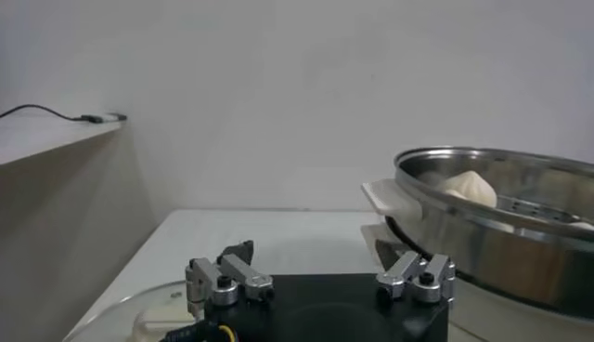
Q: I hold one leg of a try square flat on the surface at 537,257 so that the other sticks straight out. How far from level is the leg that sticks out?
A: 1 deg.
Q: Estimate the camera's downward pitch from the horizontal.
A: 17 deg.
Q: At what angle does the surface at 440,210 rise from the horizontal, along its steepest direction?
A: 88 deg.
